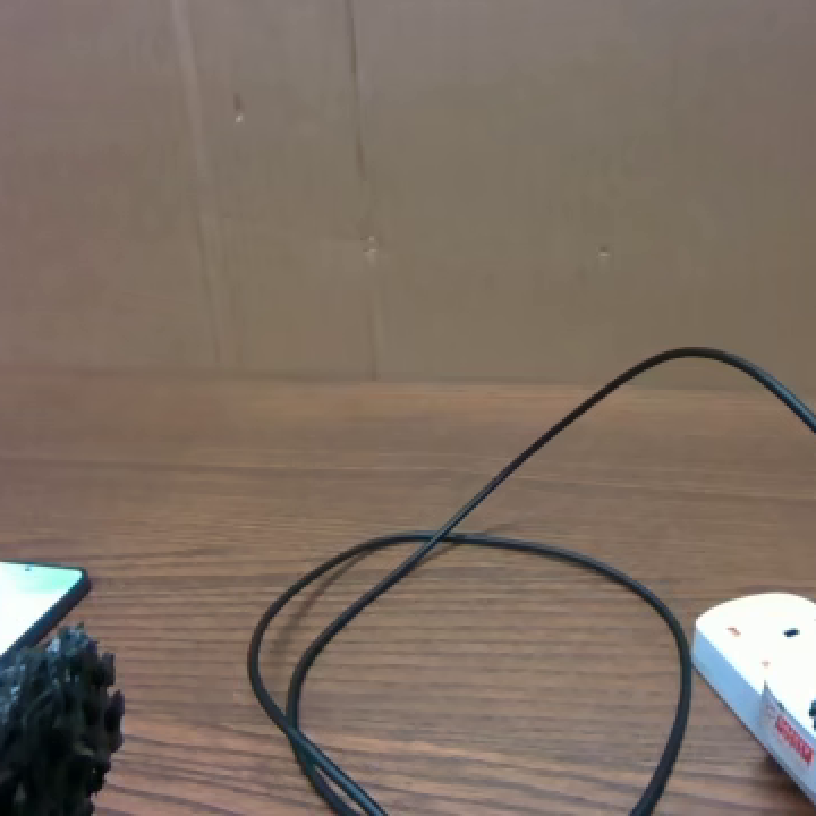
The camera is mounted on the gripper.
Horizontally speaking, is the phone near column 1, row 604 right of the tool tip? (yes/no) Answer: No.
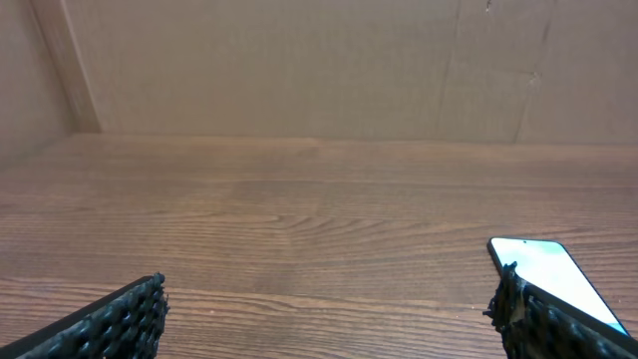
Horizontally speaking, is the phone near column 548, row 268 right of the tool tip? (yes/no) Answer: Yes.
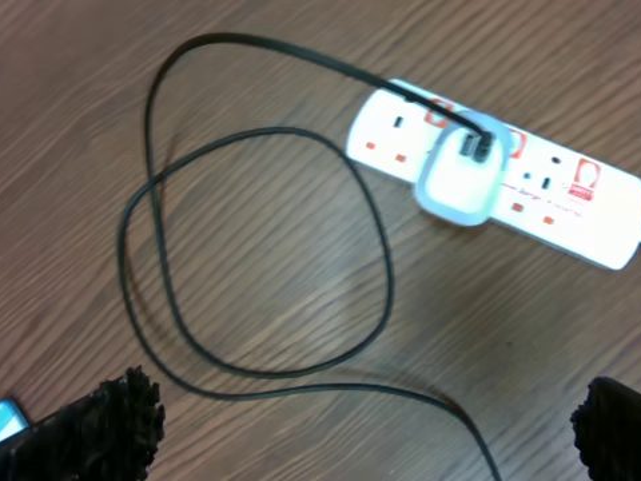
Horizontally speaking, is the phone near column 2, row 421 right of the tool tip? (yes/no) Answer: No.
